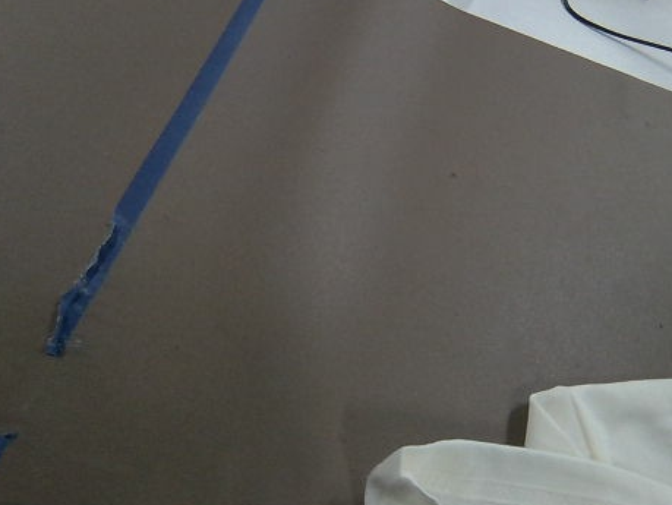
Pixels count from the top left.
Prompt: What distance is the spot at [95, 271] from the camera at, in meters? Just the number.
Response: 0.250

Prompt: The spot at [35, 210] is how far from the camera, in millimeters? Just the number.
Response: 258

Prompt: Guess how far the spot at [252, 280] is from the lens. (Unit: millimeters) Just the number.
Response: 262

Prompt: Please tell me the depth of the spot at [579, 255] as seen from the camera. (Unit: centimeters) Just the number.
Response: 30.5

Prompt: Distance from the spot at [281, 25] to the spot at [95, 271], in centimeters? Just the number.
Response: 16.1

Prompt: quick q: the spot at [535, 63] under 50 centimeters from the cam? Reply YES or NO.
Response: YES

